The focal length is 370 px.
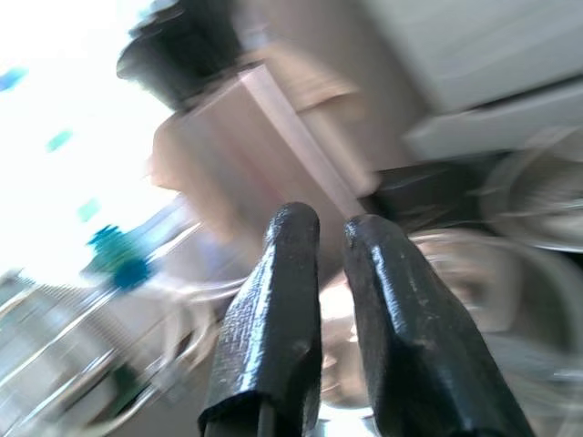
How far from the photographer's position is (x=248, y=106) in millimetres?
331

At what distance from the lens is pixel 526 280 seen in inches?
7.99

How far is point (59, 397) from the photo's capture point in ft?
1.608

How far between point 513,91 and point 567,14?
9.5 cm

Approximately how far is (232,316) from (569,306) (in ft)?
0.611

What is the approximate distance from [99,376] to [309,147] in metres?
0.435

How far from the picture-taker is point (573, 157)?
23.8cm

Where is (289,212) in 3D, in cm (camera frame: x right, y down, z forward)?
(-0.1, -0.1, 9.1)

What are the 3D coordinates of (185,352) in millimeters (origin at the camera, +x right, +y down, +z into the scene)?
(-123, 160, 424)

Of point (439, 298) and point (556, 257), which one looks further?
point (556, 257)

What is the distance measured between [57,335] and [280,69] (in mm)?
466

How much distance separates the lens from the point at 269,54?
0.436 metres

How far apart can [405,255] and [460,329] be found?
1.7 centimetres

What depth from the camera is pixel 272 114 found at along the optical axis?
337mm

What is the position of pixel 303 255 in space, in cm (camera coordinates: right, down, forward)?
(0.2, 0.8, 7.3)

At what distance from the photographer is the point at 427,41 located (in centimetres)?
44.9

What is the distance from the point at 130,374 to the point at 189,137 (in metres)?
0.376

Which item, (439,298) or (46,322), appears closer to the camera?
(439,298)

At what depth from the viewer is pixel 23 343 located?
19.32 inches

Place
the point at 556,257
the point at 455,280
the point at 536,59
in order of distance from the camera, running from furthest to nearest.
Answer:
the point at 536,59
the point at 455,280
the point at 556,257

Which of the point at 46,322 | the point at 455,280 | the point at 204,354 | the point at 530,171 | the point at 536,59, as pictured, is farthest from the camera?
the point at 46,322

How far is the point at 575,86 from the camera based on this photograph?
1.161 feet

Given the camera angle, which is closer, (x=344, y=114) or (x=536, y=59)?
(x=536, y=59)
